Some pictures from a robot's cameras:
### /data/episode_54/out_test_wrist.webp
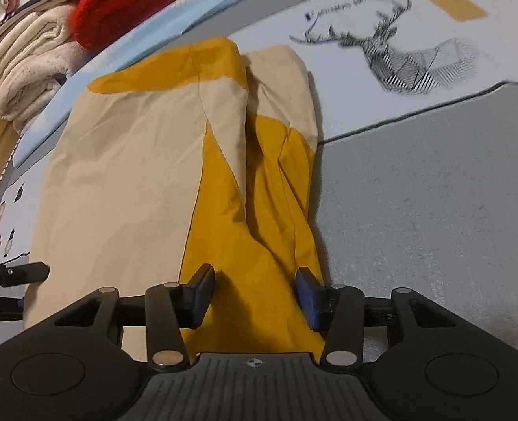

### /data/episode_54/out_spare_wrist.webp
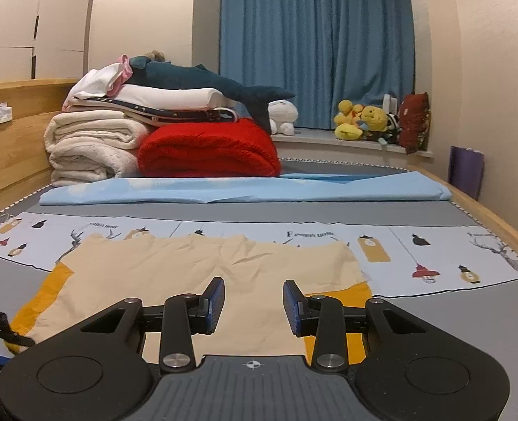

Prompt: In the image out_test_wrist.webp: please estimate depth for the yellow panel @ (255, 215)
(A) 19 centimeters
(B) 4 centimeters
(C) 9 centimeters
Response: (A)

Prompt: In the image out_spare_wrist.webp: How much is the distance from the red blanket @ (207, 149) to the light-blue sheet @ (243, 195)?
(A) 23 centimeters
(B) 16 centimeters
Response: (A)

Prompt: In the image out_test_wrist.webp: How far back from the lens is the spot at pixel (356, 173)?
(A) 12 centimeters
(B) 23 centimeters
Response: (B)

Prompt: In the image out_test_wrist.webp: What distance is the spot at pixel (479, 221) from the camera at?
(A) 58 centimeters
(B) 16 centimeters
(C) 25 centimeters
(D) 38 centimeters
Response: (B)

